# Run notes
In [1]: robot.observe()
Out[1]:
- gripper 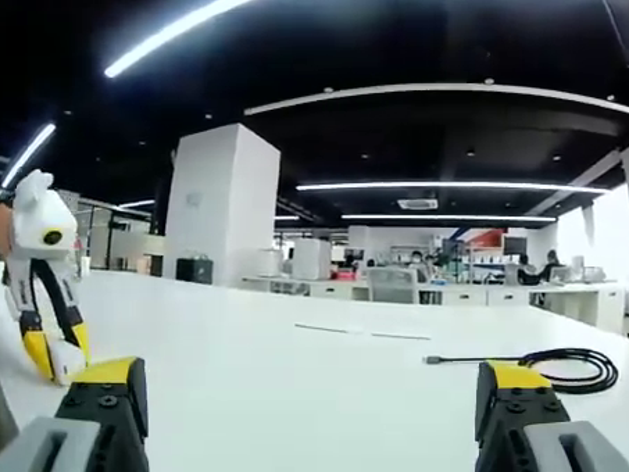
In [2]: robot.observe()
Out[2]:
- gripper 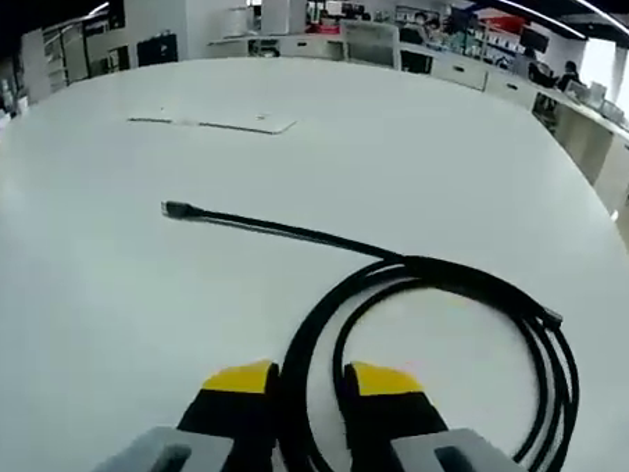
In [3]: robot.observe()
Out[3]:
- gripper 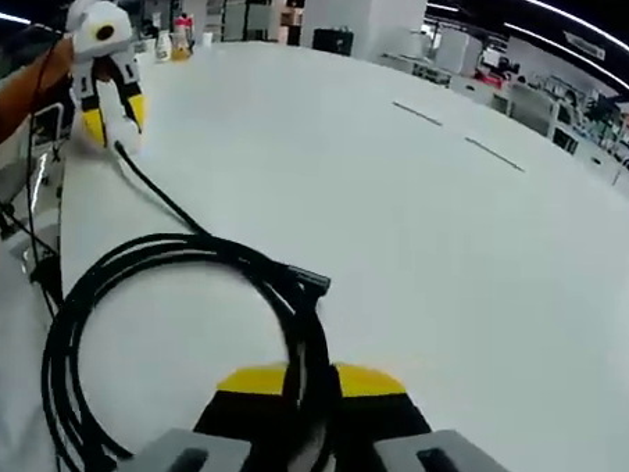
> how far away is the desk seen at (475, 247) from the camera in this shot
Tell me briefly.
Depth: 0.22 m.
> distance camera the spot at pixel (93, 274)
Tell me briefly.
Somewhere near 0.14 m.
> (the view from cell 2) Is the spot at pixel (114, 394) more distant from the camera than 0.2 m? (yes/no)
no
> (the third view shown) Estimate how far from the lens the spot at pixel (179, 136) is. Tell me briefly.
I'd say 0.31 m.
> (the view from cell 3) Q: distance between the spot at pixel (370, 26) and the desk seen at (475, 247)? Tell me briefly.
roughly 3.07 m
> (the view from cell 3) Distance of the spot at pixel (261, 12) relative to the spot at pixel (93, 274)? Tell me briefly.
7.44 m or so.
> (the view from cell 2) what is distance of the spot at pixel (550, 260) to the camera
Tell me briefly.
Somewhere near 0.18 m.
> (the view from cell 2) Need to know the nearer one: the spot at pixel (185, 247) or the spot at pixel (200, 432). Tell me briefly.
The spot at pixel (200, 432) is nearer the lens.
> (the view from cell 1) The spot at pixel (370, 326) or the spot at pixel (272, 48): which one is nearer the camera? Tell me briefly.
Pretty sure it's the spot at pixel (370, 326).
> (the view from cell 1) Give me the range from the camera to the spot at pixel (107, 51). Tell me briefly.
1.92 m, roughly.
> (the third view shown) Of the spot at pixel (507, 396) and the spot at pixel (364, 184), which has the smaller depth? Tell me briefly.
The spot at pixel (507, 396), I think.
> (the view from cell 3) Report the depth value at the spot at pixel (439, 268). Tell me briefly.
Depth: 0.19 m.
